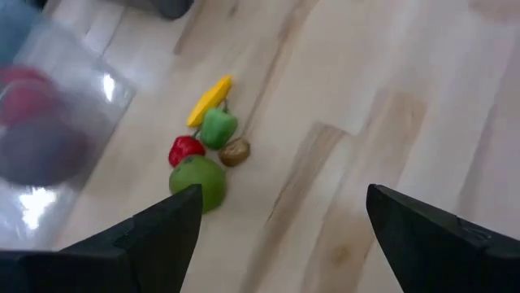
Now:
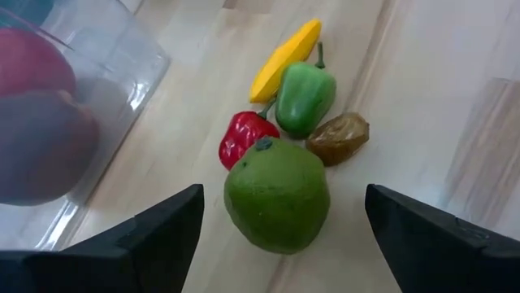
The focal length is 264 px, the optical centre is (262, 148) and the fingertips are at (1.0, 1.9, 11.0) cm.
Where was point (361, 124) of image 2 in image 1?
[245, 145]
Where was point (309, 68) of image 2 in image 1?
[217, 113]
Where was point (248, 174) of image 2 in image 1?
[179, 175]
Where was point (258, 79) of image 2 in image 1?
[192, 113]
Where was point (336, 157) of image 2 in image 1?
[232, 163]
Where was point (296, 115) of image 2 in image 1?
[210, 139]
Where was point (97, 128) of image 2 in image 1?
[85, 138]
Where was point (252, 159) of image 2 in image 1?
[182, 167]
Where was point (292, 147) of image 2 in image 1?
[204, 162]
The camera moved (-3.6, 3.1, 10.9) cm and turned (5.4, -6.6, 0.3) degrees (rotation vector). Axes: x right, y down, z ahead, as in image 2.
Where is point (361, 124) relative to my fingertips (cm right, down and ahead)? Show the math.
In image 1: (245, 145)
Lens distortion: small
Corrected for the turn = (245, 145) rotated by (-5.4, 6.6, -0.3) degrees = (276, 170)
Parallax in x = 276 − 361 = -85 px
Pixels from centre = 276 − 262 = 14 px
Depth = (focal length × move right − pixels from centre × move ahead) / parallax = (264 × (-3.6) − 14 × 10.9) / (-85) = (-950.4 − 152.6) / (-85) = -1103 / (-85) = 13.0 cm
Right of the camera = (x − centre x) × depth / focal length = (361 − 262) × 13.0 / 264 = 4.9 cm
Down from the camera = (y − centre y) × depth / focal length = (124 − 148) × 13.0 / 264 = -1.2 cm
From the fingertips = (right, down, depth) − fingertips = (4.9, -1.2, 13.0) − (1.0, 1.9, 11.0) = (3.9, -3.1, 2.0) cm
Between the fingers? no
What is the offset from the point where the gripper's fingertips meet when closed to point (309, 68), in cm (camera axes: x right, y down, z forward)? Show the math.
In image 1: (217, 113)
Lens distortion: small
Corrected for the turn = (217, 113) rotated by (-5.4, 6.6, -0.3) degrees = (248, 139)
Parallax in y = 139 − 68 = 71 px
Pixels from centre = 139 − 148 = -9 px
Depth = (focal length × move down − pixels from centre × move ahead) / parallax = (264 × 3.1 − (-9) × 10.9) / 71 = (818.4 − (-98.1)) / 71 = 916.5 / 71 = 12.9 cm
Right of the camera = (x − centre x) × depth / focal length = (309 − 262) × 12.9 / 264 = 2.3 cm
Down from the camera = (y − centre y) × depth / focal length = (68 − 148) × 12.9 / 264 = -3.9 cm
From the fingertips = (right, down, depth) − fingertips = (2.3, -3.9, 12.9) − (1.0, 1.9, 11.0) = (1.3, -5.8, 1.9) cm
Between the fingers? no
